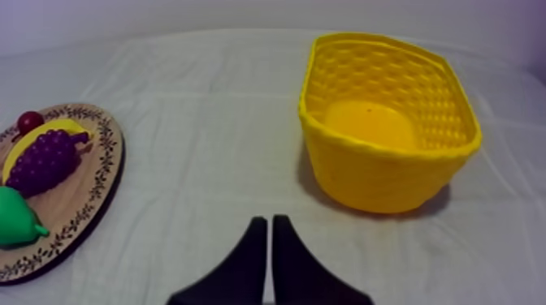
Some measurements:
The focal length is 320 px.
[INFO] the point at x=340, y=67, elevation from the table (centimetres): 5
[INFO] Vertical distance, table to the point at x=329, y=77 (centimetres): 4
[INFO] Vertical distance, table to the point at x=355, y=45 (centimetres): 9
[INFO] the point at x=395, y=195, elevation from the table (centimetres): 5
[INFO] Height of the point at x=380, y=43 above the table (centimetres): 9
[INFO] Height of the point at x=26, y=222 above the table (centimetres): 3
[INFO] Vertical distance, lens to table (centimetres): 26
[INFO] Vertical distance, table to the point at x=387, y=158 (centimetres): 10
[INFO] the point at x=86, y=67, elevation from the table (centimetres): 0
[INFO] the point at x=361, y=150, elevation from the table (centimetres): 10
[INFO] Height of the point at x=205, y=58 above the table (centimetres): 0
